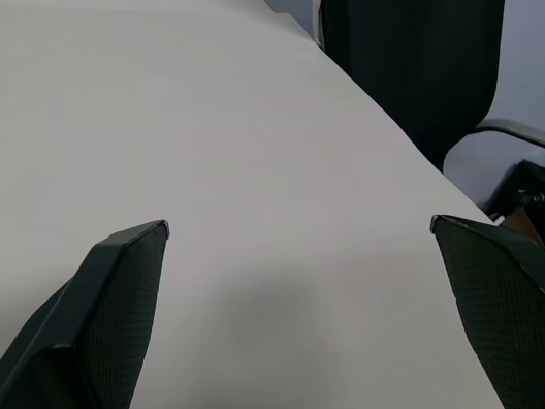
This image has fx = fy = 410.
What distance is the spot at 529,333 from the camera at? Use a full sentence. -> The camera sees the spot at 529,333 at a depth of 0.070 m.
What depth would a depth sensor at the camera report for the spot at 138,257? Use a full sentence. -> The distance from the camera to the spot at 138,257 is 0.081 m.
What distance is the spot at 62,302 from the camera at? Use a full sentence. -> In this image, the depth of the spot at 62,302 is roughly 0.063 m.
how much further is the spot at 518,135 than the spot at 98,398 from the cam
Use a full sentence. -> Subtracting the depth of the spot at 98,398 from that of the spot at 518,135 gives 0.778 m.
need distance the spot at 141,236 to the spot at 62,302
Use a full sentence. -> A straight line from the spot at 141,236 to the spot at 62,302 would be 0.024 m long.
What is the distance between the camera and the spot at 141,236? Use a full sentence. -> The camera is separated from the spot at 141,236 by 0.085 m.
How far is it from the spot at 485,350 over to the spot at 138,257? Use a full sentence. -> Measured in 3D, the distance from the spot at 485,350 to the spot at 138,257 is 0.072 m.
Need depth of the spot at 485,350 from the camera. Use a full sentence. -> The image puts the spot at 485,350 at a depth of 0.083 m.
